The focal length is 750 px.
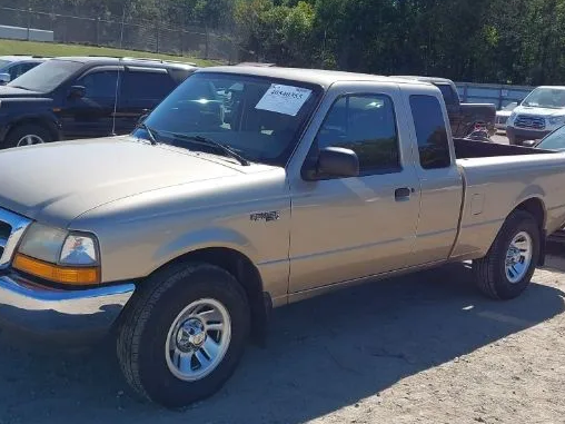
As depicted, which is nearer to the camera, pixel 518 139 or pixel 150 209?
pixel 150 209

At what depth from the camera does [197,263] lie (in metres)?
4.30

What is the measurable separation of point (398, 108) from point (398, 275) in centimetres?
128

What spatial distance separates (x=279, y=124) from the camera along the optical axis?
5.06 m

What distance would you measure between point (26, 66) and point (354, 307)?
13574 mm

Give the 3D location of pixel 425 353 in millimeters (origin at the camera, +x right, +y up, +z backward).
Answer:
(1049, -1039, -5595)

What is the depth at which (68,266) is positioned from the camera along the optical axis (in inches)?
150

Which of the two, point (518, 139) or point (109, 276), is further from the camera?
point (518, 139)

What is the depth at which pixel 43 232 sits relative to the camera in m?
3.87

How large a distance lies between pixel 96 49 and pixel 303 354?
4960cm

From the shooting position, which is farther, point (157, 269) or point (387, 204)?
point (387, 204)

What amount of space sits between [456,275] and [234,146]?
3.61 metres

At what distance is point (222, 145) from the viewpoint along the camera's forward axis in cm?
501

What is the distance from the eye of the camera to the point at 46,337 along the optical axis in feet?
12.5

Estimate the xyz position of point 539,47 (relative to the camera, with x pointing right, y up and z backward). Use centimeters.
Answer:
(1267, 812, -3756)

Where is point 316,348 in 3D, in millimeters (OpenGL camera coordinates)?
(246, -997, -5516)

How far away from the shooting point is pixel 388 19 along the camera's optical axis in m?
40.1

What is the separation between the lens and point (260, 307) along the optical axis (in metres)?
4.68

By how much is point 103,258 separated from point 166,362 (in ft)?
2.41

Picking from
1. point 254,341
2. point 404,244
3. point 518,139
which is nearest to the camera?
point 254,341

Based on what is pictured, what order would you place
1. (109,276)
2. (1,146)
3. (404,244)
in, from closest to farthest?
1. (109,276)
2. (404,244)
3. (1,146)

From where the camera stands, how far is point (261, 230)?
4.56 metres

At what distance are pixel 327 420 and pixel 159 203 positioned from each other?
161 centimetres
